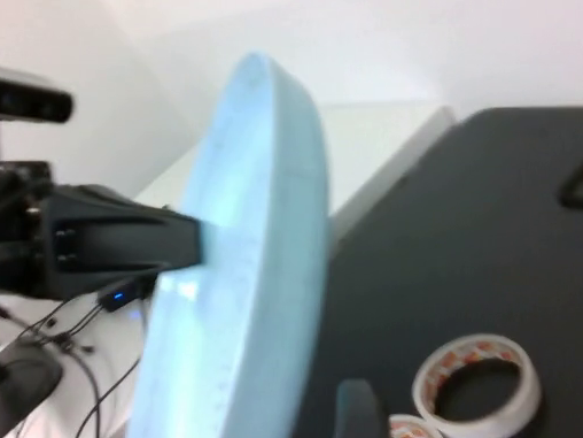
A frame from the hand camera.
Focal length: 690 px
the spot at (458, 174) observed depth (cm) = 77.5
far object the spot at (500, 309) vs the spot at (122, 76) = spot at (122, 76)
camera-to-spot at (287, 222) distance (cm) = 17.7
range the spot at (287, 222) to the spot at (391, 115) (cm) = 84.0
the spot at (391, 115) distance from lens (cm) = 99.2
